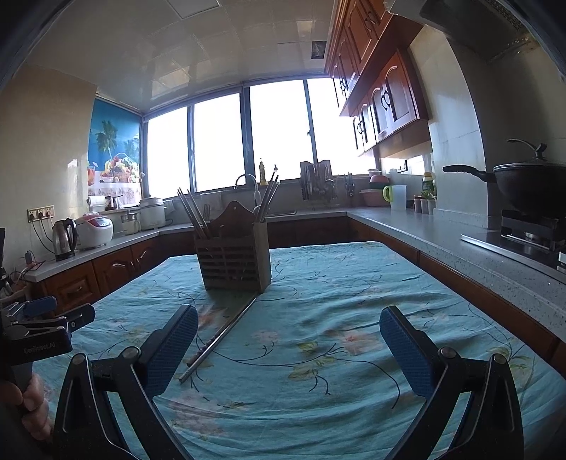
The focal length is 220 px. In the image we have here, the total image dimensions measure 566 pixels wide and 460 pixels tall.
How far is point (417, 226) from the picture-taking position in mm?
643

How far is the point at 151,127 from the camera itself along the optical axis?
2033 mm

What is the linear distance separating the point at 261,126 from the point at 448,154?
6.062 feet

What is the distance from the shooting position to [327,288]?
0.406 meters

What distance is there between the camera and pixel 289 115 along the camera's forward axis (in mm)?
1975

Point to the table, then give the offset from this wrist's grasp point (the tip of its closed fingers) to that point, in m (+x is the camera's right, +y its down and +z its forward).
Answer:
[336, 396], offset (0.044, 0.105, 0.031)

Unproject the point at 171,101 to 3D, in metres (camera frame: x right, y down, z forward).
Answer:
(-1.392, -1.696, 1.927)

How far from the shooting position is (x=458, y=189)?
0.632 metres

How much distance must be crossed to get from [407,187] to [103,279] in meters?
2.165

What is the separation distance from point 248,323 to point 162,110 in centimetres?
279.8

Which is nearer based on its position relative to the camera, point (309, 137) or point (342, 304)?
point (342, 304)

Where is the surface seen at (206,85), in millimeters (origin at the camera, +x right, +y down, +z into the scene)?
(-901, -1744, 1832)

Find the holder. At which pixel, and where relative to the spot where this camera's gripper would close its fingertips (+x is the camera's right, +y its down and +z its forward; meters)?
[234,264], offset (-0.108, 0.006, 0.295)

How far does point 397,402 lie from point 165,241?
1.746m

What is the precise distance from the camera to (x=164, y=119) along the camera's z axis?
201.5cm

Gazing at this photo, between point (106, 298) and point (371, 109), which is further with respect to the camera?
point (371, 109)

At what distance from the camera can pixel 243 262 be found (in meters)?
0.417

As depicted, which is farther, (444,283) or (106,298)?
(106,298)

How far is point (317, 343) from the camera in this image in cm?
24.8
